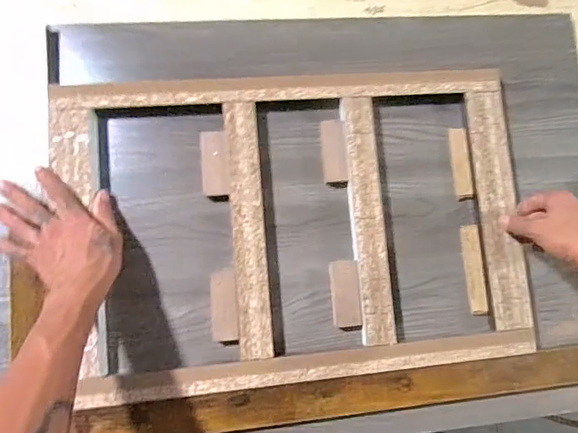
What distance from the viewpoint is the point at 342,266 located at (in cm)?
54.7

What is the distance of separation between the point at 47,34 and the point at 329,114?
1.134ft

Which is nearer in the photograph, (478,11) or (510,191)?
(510,191)

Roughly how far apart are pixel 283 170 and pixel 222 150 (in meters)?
0.078

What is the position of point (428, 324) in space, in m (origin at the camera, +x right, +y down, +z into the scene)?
(0.176, 0.137, 0.548)

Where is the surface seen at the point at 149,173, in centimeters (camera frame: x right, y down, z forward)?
(-16.7, -5.2, 55.9)

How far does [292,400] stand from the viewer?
522mm

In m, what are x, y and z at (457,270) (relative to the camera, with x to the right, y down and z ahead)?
(0.219, 0.071, 0.562)

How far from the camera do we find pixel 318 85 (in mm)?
562

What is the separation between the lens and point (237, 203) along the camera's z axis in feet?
1.766

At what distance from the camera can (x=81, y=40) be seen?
22.18 inches

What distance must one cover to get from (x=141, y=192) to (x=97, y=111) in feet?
0.341

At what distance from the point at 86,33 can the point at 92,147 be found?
0.142 metres

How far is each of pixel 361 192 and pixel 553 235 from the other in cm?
21.9

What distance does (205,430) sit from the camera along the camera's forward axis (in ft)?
1.687

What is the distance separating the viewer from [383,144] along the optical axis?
0.571m

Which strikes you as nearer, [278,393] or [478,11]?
[278,393]

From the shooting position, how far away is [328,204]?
57.1cm

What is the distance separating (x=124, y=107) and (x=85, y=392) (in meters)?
0.324

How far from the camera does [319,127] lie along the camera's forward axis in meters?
0.569
